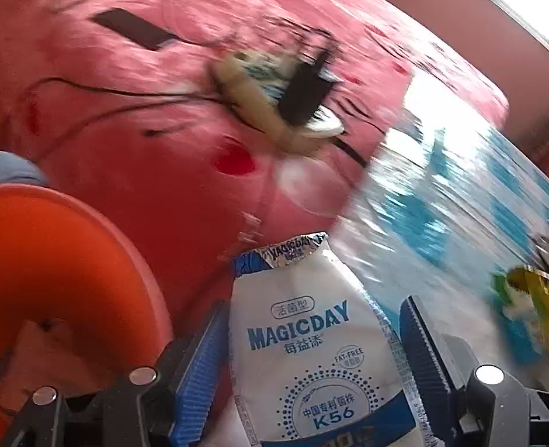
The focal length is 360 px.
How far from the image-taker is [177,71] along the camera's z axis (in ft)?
1.34

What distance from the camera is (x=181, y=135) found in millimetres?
331

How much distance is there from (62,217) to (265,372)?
19.1 centimetres

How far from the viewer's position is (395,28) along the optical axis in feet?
3.52

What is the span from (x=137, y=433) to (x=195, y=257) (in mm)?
236

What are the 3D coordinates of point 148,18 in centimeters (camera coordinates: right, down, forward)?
(-21.0, -32.1, 48.0)

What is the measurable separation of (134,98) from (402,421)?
14.68 inches

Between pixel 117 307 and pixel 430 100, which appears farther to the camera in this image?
pixel 430 100

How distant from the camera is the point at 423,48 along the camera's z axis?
1077mm

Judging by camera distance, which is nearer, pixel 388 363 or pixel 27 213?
pixel 388 363

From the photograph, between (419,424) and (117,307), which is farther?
(117,307)

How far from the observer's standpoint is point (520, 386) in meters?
0.06

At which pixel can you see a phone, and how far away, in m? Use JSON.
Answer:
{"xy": [135, 28], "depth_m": 0.444}

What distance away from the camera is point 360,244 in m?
0.20

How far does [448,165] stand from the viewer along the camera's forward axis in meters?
0.32

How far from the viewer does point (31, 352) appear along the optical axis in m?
0.27

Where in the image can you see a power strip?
(274, 89)

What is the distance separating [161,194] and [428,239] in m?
0.22

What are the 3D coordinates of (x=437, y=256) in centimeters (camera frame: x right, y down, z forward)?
(11.0, 2.3, 22.5)
